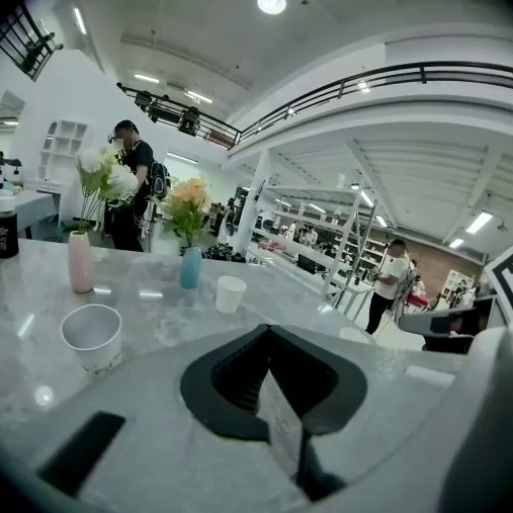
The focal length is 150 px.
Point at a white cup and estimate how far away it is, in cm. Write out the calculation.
Location: (230, 295)
Opposite edges: (217, 293), (243, 296)
Size in the image = sqrt((243 - 217)**2 + (296 - 293)**2) = 26 px
True size ~ 6.2 cm
Distance from the camera = focal length * true size / size in the image = 150 * 6.2 / 26 = 35.8 cm
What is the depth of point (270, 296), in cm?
51.1
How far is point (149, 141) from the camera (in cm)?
220.2
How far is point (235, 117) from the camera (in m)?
4.983
